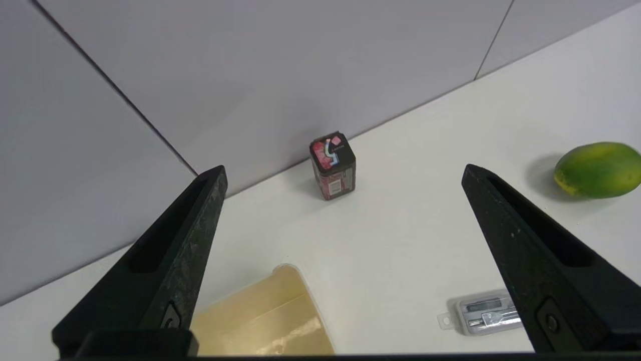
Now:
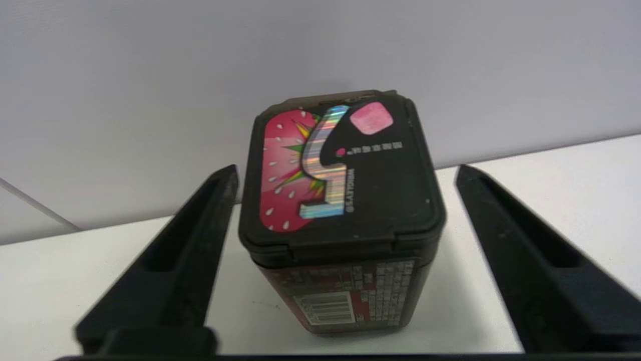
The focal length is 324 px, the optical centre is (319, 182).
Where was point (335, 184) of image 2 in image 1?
[334, 157]
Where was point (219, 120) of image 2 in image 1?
[282, 143]
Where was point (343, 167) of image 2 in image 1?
[334, 153]
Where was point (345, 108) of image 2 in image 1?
[329, 139]
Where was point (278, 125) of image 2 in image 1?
[315, 147]
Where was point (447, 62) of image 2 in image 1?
[349, 109]
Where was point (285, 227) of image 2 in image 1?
[327, 167]
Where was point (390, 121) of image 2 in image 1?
[340, 140]
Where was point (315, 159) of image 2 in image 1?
[327, 153]
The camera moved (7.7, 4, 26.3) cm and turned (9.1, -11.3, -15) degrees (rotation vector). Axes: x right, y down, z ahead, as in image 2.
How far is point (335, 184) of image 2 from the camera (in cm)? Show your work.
Match in image 1: (334, 157)
Lens distortion: small
With the camera's turn undone = (334, 157) rotated by (-9.1, 11.3, 15) degrees = (398, 222)
Parallax in x = 398 − 335 = 63 px
Pixels from centre = 398 − 319 = 79 px
Depth = (focal length × move right − pixels from centre × move ahead) ÷ parallax = (324 × 7.7 − 79 × 26.3) ÷ 63 = (2494.8 − 2077.7) ÷ 63 = 417.1 ÷ 63 = 6.6 cm
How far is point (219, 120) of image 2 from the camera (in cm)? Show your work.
Match in image 1: (282, 143)
Lens distortion: small
With the camera's turn undone = (282, 143) rotated by (-9.1, 11.3, 15) degrees = (350, 194)
Parallax in x = 350 − 219 = 131 px
Pixels from centre = 350 − 319 = 31 px
Depth = (focal length × move right − pixels from centre × move ahead) ÷ parallax = (324 × 7.7 − 31 × 26.3) ÷ 131 = (2494.8 − 815.3) ÷ 131 = 1679.5 ÷ 131 = 12.8 cm
